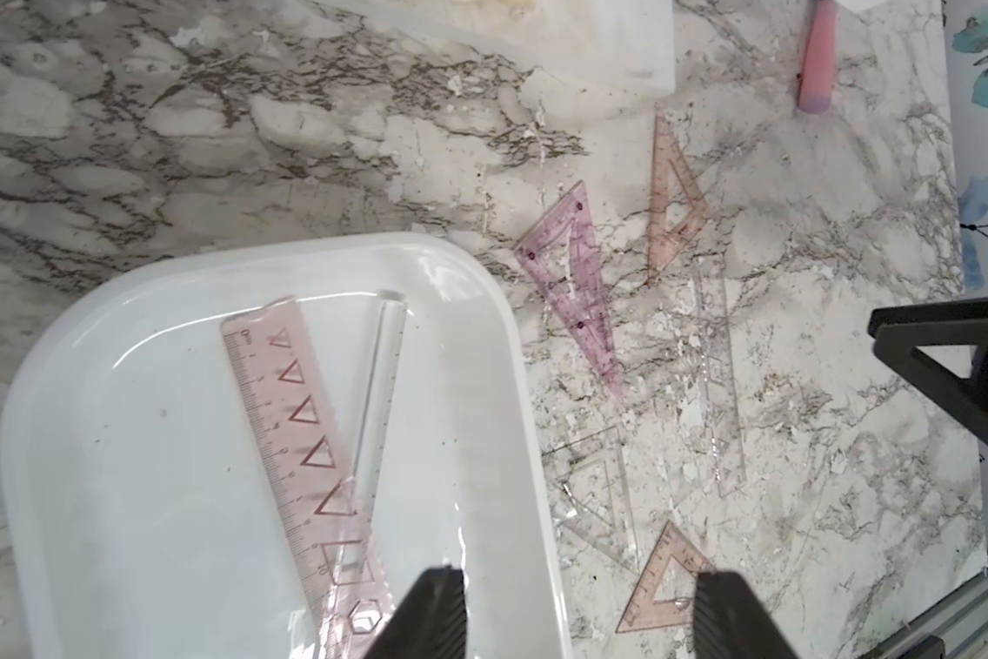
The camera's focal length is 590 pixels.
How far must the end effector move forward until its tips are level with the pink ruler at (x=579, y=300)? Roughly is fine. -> Close to 25 cm.
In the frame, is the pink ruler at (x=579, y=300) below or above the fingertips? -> In the frame, the pink ruler at (x=579, y=300) is above the fingertips.
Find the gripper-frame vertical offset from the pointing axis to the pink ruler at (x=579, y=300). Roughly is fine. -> It's 9 cm down in the gripper's frame.
